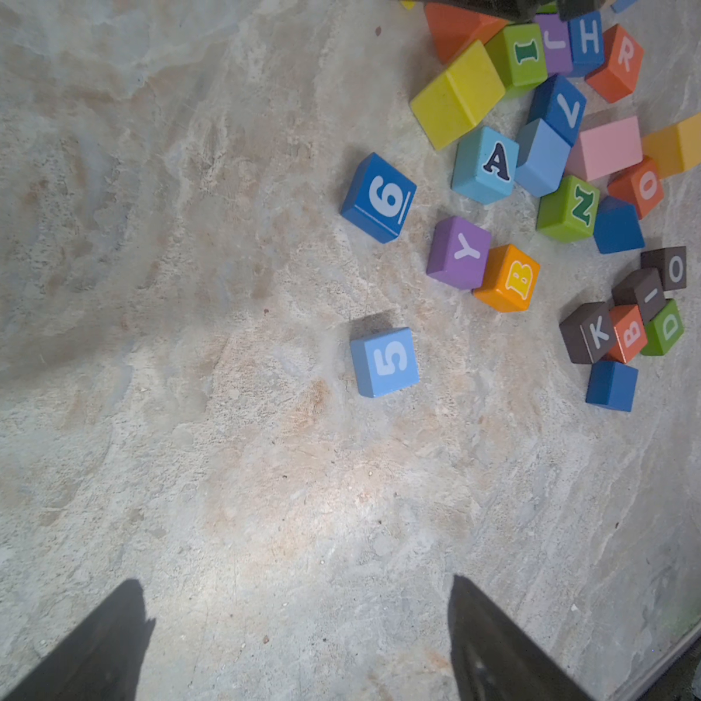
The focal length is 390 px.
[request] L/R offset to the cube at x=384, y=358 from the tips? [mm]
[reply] right: 43 mm
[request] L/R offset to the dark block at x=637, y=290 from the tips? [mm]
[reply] right: 241 mm
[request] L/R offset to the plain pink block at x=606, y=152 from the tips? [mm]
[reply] right: 199 mm
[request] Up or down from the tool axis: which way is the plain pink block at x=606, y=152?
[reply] up
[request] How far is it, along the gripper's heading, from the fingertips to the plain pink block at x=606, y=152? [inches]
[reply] about 8.8 in
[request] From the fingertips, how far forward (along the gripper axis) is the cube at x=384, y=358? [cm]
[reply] about 12.0 cm
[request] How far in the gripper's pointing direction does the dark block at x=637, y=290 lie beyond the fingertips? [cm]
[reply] about 21.0 cm
